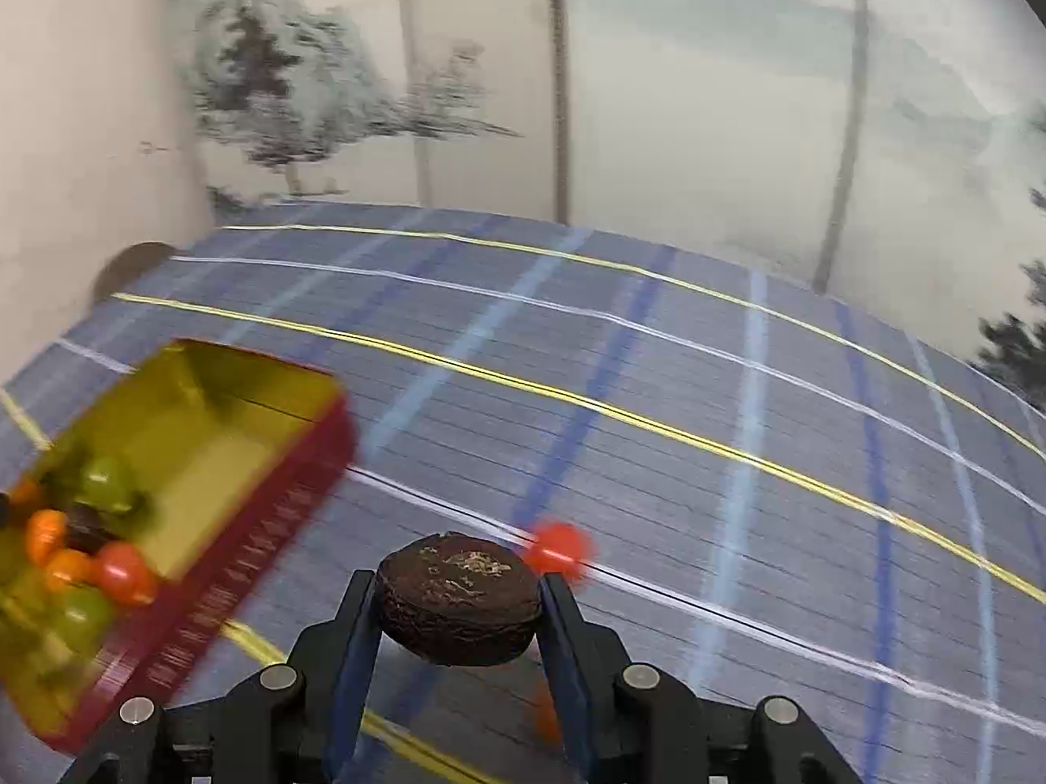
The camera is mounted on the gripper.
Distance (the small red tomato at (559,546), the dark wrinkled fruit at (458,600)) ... 10.0 centimeters
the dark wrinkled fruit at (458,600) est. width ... 3.7 centimeters
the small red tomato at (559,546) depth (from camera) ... 19.6 centimeters
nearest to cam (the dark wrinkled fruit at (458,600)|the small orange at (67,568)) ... The dark wrinkled fruit
